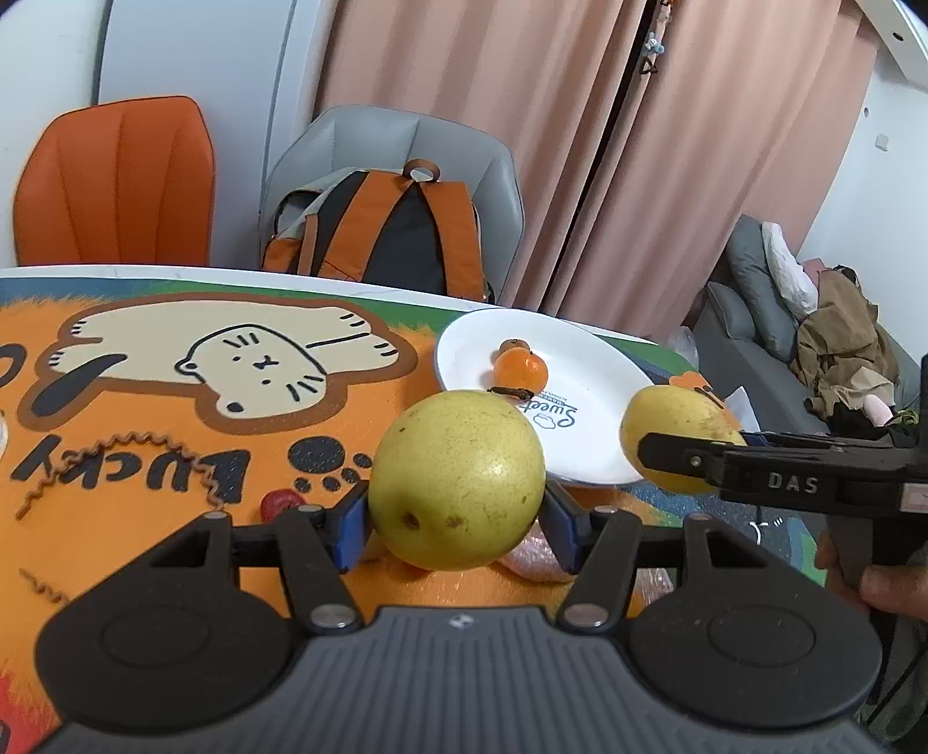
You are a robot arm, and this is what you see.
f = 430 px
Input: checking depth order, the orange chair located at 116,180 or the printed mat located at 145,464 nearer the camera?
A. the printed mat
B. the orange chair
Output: A
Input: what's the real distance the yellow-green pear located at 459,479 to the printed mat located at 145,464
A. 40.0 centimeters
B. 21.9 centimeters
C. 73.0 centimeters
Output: B
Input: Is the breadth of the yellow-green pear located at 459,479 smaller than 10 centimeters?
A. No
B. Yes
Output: B
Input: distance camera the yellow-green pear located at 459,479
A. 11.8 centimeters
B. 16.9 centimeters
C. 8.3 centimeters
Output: A
